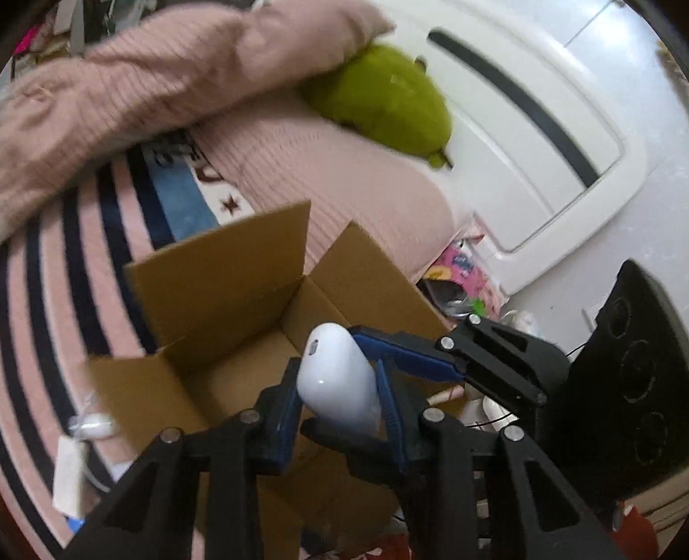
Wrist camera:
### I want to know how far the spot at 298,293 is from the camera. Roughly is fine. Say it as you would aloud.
two hundred forty-nine millimetres

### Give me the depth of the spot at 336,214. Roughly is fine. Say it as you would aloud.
three hundred forty-six millimetres

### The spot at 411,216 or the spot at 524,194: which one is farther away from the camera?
the spot at 524,194

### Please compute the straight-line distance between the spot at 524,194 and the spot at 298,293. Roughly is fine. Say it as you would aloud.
five hundred thirty-nine millimetres

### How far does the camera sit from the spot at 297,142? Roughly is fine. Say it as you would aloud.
four hundred six millimetres

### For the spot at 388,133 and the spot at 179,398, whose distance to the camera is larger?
the spot at 388,133

